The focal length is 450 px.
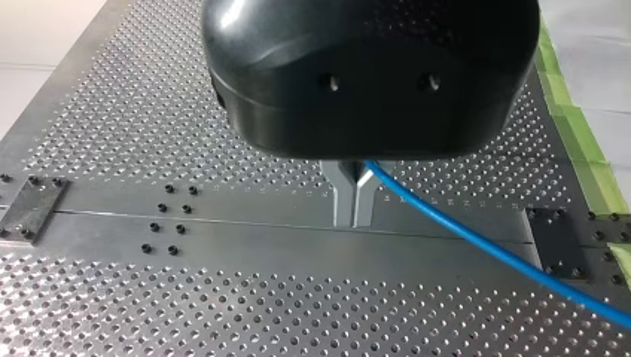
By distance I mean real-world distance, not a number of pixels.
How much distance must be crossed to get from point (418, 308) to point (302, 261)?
0.136 m

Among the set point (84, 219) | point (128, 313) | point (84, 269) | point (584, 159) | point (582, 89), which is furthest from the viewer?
point (582, 89)

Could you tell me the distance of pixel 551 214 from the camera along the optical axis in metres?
0.558

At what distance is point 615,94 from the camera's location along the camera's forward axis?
0.730 m

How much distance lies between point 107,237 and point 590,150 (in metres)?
0.646

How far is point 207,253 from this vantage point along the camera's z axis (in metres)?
0.515

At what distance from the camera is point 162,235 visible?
530 mm

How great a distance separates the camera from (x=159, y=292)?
0.482 meters

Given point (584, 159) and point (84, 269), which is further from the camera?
point (584, 159)

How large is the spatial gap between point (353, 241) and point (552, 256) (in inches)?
8.96

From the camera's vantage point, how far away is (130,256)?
0.511 metres

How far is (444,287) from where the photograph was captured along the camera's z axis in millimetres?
494

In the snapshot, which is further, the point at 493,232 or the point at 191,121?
the point at 191,121

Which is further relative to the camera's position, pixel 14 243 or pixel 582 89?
pixel 582 89

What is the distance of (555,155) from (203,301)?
0.505 m

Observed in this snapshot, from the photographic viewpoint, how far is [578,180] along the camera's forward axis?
0.602 metres

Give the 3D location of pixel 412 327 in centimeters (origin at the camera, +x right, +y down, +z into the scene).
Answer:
(9.5, 13.9, 46.6)

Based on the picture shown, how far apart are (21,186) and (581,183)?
0.722 m

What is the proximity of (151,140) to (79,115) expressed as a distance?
0.414 ft

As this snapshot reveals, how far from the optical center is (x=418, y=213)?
1.836 feet

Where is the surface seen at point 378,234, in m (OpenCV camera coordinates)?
(0.069, 0.050, 0.539)

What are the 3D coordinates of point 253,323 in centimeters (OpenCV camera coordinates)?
(-6.8, 13.4, 46.2)

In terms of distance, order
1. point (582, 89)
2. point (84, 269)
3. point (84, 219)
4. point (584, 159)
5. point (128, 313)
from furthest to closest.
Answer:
point (582, 89) > point (584, 159) > point (84, 219) > point (84, 269) > point (128, 313)
